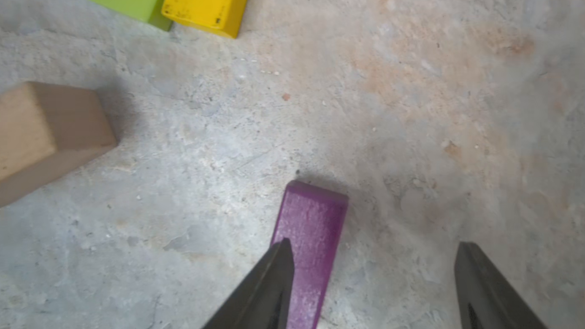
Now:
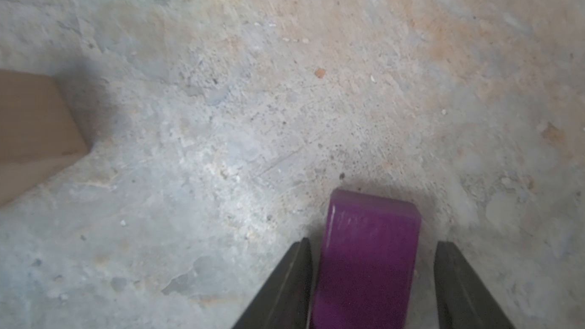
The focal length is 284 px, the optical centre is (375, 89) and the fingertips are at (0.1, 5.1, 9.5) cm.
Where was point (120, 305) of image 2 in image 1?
[133, 256]
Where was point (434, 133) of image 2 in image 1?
[365, 144]
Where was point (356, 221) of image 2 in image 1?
[305, 205]
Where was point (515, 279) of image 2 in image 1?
[419, 253]
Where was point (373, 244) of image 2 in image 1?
[316, 222]
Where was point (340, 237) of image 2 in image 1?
[293, 216]
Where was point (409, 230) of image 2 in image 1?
[342, 213]
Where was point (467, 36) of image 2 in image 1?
[393, 76]
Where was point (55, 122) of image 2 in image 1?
[96, 123]
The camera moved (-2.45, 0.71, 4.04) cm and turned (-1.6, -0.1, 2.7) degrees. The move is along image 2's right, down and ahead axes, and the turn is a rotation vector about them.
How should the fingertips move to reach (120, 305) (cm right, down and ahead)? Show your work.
Same point in image 1: (133, 256)
Lens distortion: small
Corrected for the turn = (133, 256) rotated by (1.6, 0.1, -2.7) degrees = (146, 256)
Parallax in y = 256 − 305 = -49 px
Pixels from centre = 256 − 89 = 167 px
Depth = (focal length × move down − pixels from centre × move ahead) ÷ parallax = (284 × 0.71 − 167 × 4.04) ÷ (-49) = (201.64 − 674.68) ÷ (-49) = -473.04 ÷ (-49) = 9.7 cm
Right of the camera ≈ -8.7 cm
Down from the camera ≈ 6.9 cm
Offset = (right, down, depth) − fingertips = (-8.7, 6.9, 9.7) − (0.1, 5.1, 9.5) = (-8.8, 1.8, 0.2) cm
Would closing now pinch that exact spot? no
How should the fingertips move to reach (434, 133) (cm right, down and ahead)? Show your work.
Same point in image 1: (365, 144)
Lens distortion: small
Corrected for the turn = (365, 144) rotated by (1.6, 0.1, -2.7) degrees = (368, 136)
Parallax in x = 368 − 434 = -66 px
Pixels from centre = 368 − 375 = -7 px
Depth = (focal length × move right − pixels from centre × move ahead) ÷ parallax = (284 × (-2.45) − (-7) × 4.04) ÷ (-66) = (-695.8 − (-28.28)) ÷ (-66) = -667.52 ÷ (-66) = 10.1 cm
Right of the camera = (x − centre x) × depth ÷ focal length = (434 − 375) × 10.1 ÷ 284 = 2.1 cm
Down from the camera = (y − centre y) × depth ÷ focal length = (133 − 89) × 10.1 ÷ 284 = 1.6 cm
Offset = (right, down, depth) − fingertips = (2.1, 1.6, 10.1) − (0.1, 5.1, 9.5) = (2.0, -3.5, 0.6) cm
Would closing now pinch that exact spot? no
